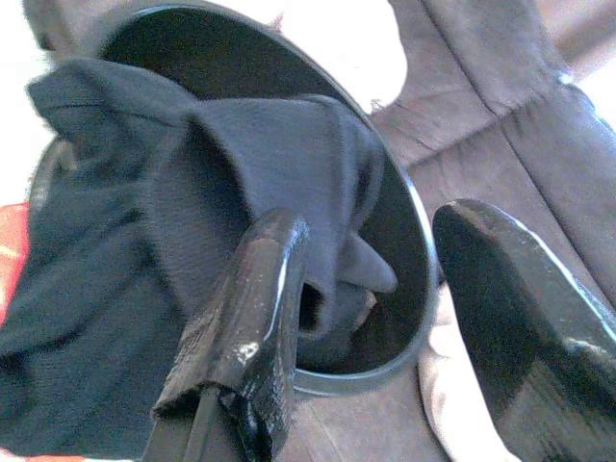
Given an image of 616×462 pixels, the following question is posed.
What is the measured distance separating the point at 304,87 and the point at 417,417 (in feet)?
1.813

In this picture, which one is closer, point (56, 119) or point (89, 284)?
point (89, 284)

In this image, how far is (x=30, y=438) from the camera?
0.345ft

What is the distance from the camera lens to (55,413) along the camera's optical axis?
10.7cm

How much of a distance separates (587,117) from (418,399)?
28.71 inches

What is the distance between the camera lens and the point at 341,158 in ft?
0.580

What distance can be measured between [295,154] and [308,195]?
0.057 ft

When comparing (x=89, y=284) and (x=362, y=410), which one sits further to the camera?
(x=362, y=410)

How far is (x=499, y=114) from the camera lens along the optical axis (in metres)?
0.912

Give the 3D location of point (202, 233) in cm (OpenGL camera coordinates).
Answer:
(-3.1, -0.2, -11.5)

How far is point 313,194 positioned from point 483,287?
8.8cm

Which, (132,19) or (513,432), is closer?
(513,432)

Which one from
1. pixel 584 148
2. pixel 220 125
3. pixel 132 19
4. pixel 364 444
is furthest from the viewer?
pixel 584 148

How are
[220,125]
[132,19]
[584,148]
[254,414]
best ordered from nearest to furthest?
[254,414]
[220,125]
[132,19]
[584,148]

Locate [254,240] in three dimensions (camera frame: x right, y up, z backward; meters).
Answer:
(-0.010, -0.002, -0.076)

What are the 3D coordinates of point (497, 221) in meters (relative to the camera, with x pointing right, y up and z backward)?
(0.038, 0.001, -0.079)

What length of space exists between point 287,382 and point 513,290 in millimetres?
41

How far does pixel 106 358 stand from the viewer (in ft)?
0.382

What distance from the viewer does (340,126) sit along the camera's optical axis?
0.179 meters

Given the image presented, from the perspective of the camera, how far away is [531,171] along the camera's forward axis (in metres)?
0.889

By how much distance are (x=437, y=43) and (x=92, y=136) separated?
0.928 metres

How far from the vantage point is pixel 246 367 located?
5.8 centimetres

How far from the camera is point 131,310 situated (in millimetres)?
126
